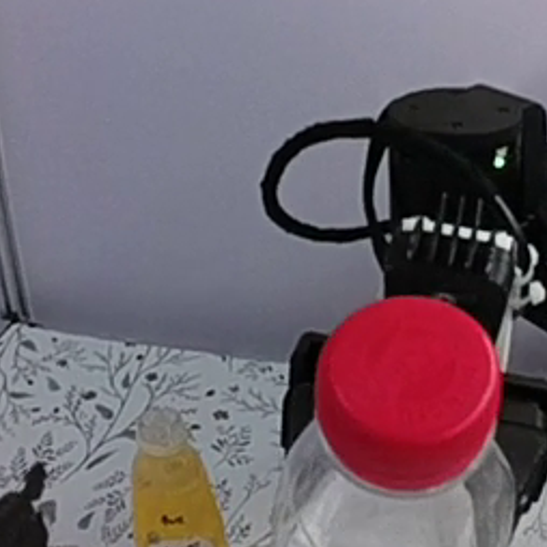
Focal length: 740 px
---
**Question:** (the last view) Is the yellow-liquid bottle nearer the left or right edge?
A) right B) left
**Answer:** B)

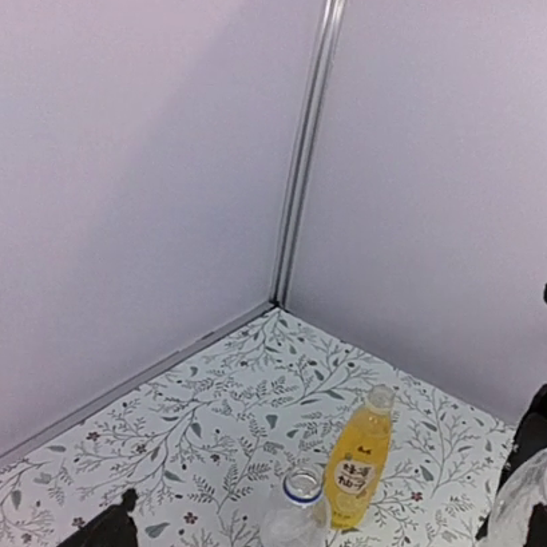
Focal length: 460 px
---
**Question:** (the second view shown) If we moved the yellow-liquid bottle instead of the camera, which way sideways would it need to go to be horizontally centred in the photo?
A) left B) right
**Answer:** A)

